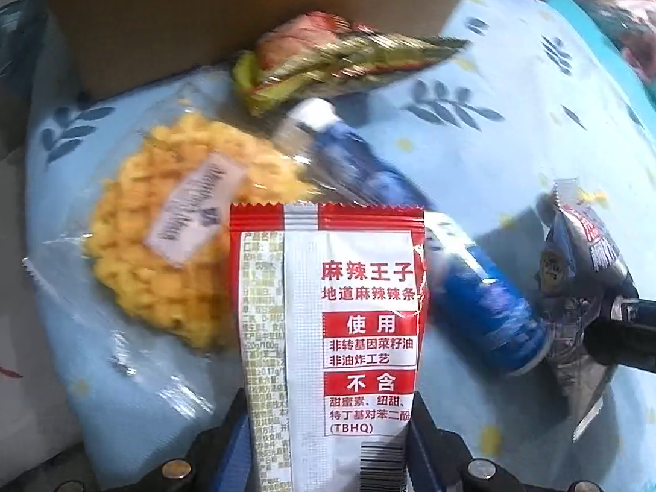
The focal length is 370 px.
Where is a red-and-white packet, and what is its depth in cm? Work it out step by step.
Location: (327, 281)
Edges: (248, 396), (414, 389)
Size in the image = √((414 - 248)² + (396 - 389)²) = 166 px
Real size ≈ 4.7 cm
Depth = focal length · real size / size in the image = 370 · 4.7 / 166 = 10.5 cm
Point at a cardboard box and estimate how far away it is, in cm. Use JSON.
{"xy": [140, 20], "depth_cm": 11.4}
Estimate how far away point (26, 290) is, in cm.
38.6
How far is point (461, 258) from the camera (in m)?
0.138
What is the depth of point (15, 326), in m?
0.373
